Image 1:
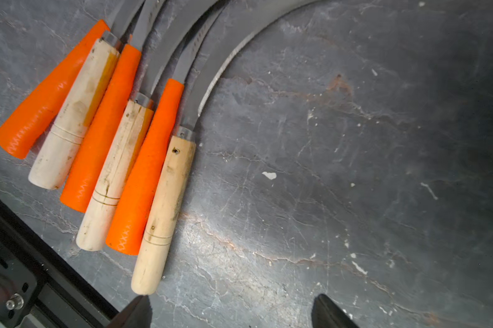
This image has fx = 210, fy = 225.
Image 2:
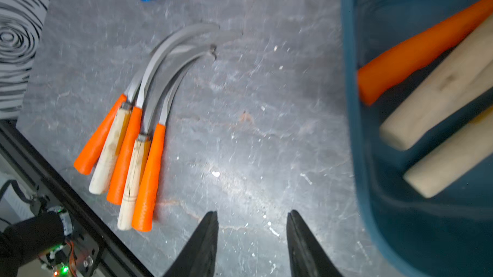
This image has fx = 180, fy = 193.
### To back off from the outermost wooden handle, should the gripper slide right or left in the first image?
right

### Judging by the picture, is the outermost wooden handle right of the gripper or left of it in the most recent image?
left

